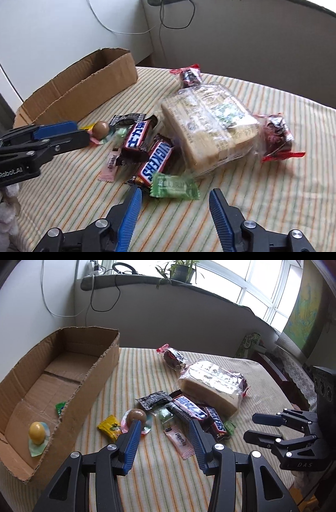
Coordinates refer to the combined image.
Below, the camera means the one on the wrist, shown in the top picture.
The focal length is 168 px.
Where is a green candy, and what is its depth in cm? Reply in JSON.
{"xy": [175, 186], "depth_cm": 15.6}
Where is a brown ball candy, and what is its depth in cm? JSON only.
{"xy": [101, 128], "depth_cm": 22.1}
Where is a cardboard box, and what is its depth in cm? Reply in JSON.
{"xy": [91, 85], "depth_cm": 23.7}
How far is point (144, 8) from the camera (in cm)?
54.9
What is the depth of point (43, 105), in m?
0.311
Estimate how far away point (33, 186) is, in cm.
19.0
